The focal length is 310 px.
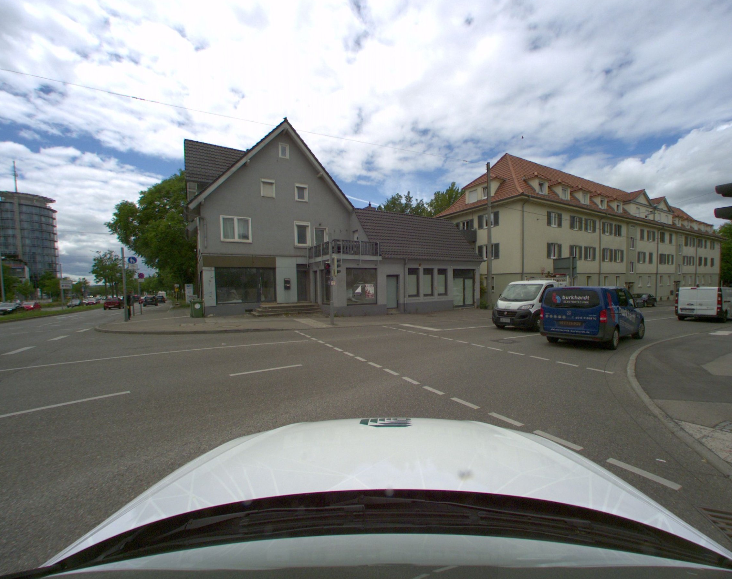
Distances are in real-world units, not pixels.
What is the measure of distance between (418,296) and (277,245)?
381 inches

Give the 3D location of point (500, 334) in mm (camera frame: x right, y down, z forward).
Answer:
(5194, 1710, 11800)

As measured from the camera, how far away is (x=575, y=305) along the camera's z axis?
8670 millimetres

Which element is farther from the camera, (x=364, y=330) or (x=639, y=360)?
(x=364, y=330)

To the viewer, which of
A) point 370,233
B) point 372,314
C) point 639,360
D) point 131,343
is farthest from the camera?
point 370,233

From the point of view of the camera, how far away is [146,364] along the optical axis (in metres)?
7.11

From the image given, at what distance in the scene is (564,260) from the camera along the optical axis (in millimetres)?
25998

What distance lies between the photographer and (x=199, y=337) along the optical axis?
11.3 metres

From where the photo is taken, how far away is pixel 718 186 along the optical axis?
3.44m

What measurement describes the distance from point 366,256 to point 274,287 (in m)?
6.46

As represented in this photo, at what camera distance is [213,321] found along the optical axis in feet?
53.1

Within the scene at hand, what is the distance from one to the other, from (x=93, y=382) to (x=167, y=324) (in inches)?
391

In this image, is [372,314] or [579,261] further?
[579,261]

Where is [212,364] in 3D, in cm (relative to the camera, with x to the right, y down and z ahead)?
(-341, 165, 712)

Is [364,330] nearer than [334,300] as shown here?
Yes

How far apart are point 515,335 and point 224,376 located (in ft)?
32.3

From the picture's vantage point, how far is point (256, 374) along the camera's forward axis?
613cm

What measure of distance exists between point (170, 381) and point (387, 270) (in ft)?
48.8

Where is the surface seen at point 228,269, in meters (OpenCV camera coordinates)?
(-8.16, -1.16, 19.12)

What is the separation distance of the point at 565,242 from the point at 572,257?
4.81 metres

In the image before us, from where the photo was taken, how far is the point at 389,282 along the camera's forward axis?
19.9 meters

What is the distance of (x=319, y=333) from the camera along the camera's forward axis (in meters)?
11.9

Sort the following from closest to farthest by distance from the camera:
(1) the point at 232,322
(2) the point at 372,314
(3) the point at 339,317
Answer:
(1) the point at 232,322, (3) the point at 339,317, (2) the point at 372,314
